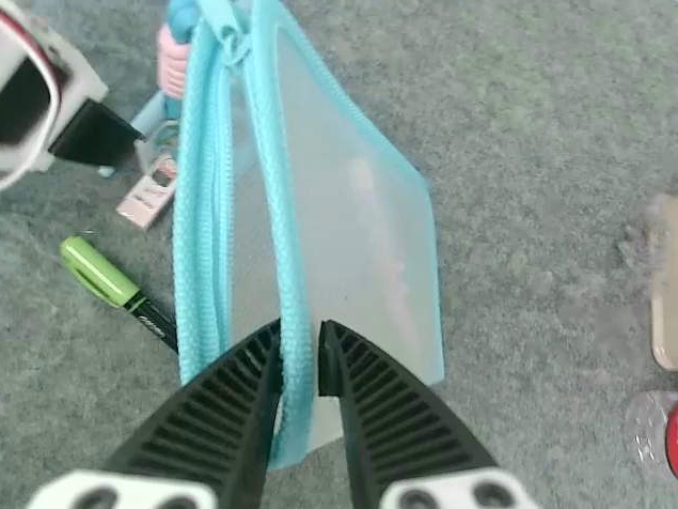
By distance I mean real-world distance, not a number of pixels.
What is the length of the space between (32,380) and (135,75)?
0.159 meters

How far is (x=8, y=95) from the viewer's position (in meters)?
0.152

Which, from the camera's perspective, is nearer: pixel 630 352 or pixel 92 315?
pixel 92 315

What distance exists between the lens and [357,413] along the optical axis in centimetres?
9.6

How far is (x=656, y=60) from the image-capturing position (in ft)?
1.304

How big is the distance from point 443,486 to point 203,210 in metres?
0.093

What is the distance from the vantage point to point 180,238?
0.427 feet

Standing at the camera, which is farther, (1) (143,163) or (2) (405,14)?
(2) (405,14)

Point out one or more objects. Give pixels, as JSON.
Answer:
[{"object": "translucent light-blue pouch", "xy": [339, 213]}]

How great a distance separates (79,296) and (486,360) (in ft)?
0.782

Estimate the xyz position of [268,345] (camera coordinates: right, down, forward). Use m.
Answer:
(-0.017, 0.023, 0.119)

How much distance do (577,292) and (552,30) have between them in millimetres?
197

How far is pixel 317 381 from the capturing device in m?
0.125

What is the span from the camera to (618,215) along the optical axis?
1.193 feet

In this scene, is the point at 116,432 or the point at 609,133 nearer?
the point at 116,432

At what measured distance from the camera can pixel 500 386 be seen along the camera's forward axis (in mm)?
311

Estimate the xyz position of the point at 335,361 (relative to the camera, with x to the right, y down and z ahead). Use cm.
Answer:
(-0.1, 2.6, 11.7)

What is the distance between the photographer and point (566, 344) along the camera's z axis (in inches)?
13.10
